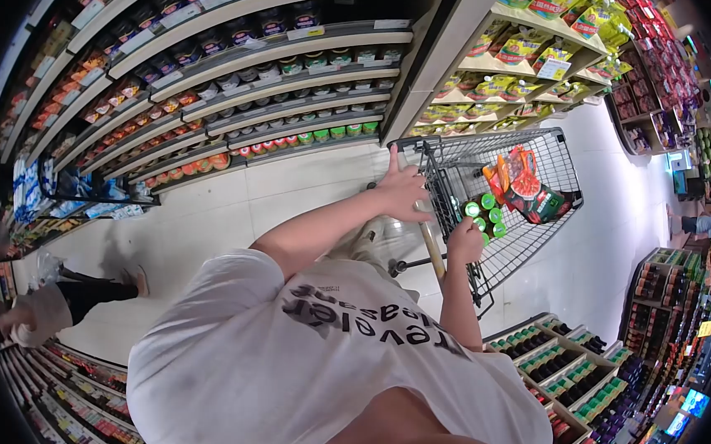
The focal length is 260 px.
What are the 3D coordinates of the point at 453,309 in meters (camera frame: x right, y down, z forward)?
(0.209, 0.189, 0.498)

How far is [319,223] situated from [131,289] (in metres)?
2.479

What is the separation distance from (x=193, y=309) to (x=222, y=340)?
0.045 metres

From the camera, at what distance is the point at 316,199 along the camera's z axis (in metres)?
1.434

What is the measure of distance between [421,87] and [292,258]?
691 mm

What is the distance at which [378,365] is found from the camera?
0.213 meters

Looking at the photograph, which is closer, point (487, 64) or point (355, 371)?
point (355, 371)

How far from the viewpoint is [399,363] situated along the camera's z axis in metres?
0.224

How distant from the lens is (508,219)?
104.9 centimetres

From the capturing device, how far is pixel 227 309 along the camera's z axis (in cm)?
20.1

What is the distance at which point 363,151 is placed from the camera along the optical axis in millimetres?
1417

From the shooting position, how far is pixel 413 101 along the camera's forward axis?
857 millimetres

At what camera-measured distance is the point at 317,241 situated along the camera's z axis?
16.71 inches

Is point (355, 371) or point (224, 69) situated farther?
point (224, 69)

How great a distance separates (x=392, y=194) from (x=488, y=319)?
152.8cm

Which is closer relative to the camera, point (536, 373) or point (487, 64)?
point (487, 64)

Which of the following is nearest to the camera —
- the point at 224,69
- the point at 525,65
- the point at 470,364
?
the point at 470,364

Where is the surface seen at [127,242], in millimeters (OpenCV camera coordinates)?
(-1740, 161, 1364)

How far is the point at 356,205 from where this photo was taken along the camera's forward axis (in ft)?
1.605

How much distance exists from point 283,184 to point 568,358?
1.999 m

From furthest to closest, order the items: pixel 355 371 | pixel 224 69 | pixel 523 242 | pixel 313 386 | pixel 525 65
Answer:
pixel 523 242 → pixel 525 65 → pixel 224 69 → pixel 355 371 → pixel 313 386

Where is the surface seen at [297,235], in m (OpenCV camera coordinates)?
(-0.094, 0.022, 0.410)

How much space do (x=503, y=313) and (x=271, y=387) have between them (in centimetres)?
184.7
